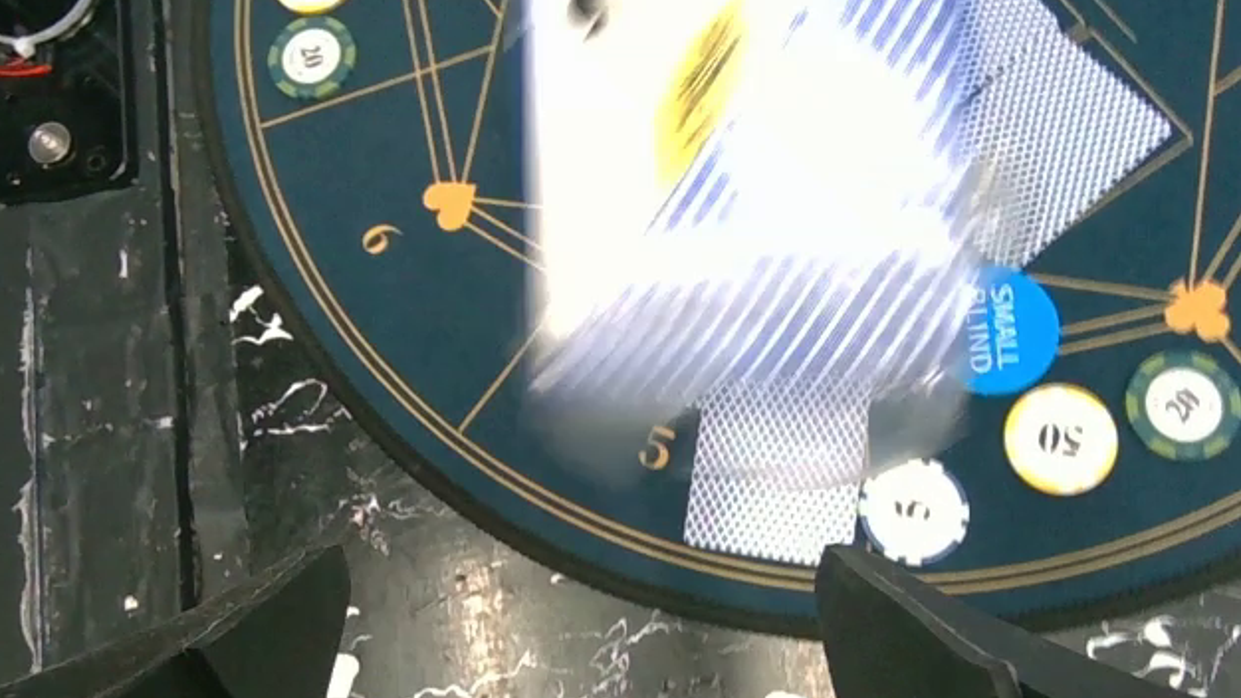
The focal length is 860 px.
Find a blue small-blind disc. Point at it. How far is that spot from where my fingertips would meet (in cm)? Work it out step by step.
Where the fingertips would meet: pixel (581, 561), depth ≈ 14.9 cm
Blue small-blind disc: pixel (1014, 312), depth ≈ 32.3 cm
Forward = object depth - fingertip depth = 32.3 - 14.9 = 17.4 cm
Right of the fingertips ≈ 16.1 cm
Down from the fingertips ≈ -7.1 cm
Straight-line distance = √(forward² + right² + down²) = √(17.4² + 16.1² + (-7.1)²) = 24.7 cm
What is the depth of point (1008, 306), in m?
0.32
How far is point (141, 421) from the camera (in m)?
0.37
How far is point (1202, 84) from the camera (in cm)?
33.2
